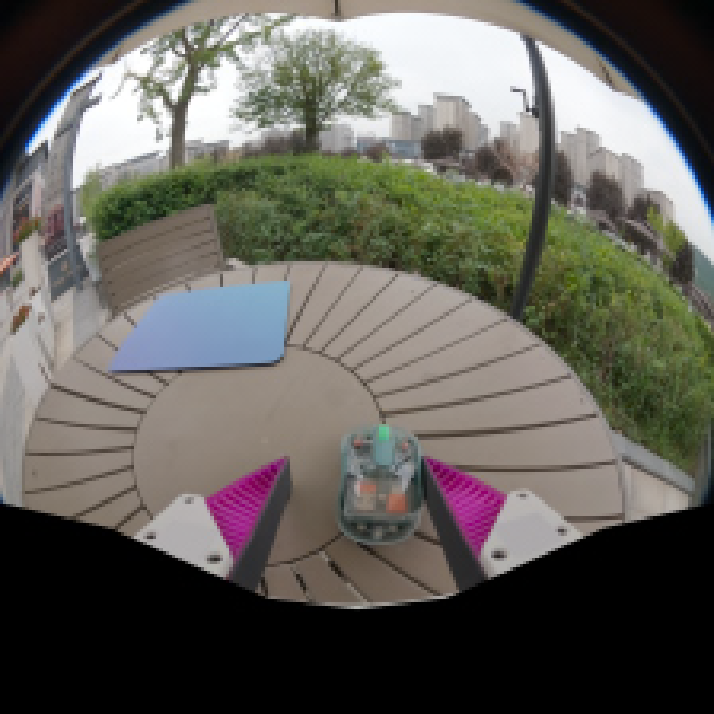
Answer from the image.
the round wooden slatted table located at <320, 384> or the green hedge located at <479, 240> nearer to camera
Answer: The round wooden slatted table
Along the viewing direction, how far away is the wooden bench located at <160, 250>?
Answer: 28.6 inches
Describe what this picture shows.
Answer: A two-fingered gripper reaches over a round outdoor table holding a clear container and a flat blue sheet, with greenery, trees and tall buildings beyond.
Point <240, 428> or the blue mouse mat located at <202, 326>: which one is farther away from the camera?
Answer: The blue mouse mat located at <202, 326>
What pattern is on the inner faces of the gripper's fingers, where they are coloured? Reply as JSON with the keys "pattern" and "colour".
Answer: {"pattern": "ribbed", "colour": "magenta"}
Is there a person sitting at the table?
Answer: No, nobody is sitting there.
